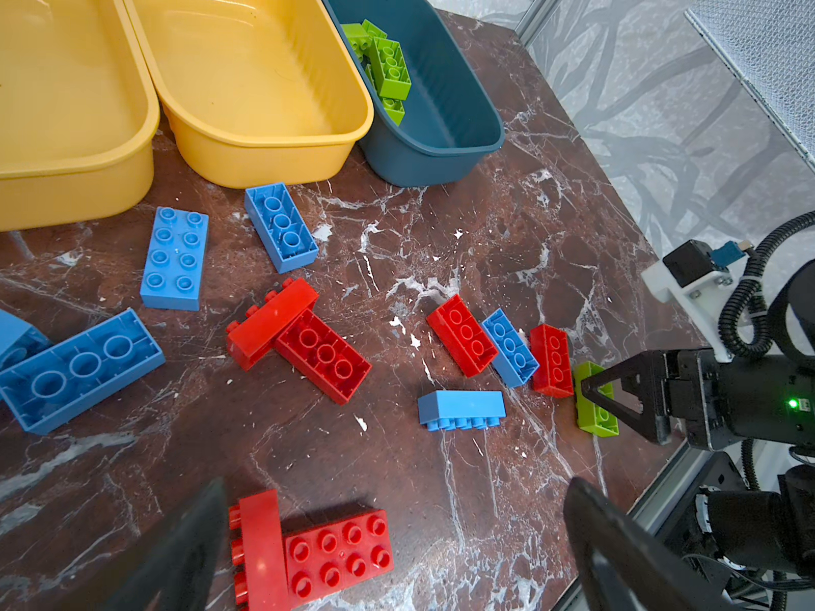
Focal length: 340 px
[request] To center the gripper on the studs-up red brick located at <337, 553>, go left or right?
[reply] Left.
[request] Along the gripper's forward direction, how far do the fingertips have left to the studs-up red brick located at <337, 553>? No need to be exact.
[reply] 2 inches.
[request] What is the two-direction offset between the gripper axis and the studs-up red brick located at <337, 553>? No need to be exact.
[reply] 1 inch left and 5 inches down.
